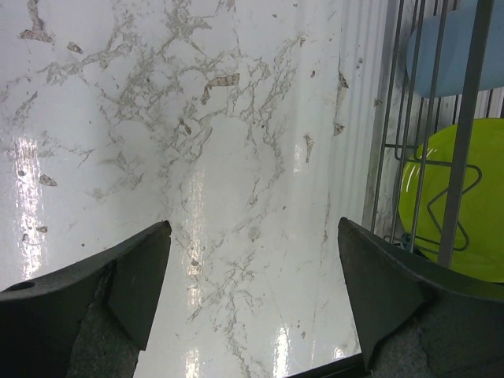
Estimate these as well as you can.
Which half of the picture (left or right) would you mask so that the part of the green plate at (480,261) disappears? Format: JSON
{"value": "right"}
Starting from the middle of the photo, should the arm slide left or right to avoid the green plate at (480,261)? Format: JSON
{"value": "left"}
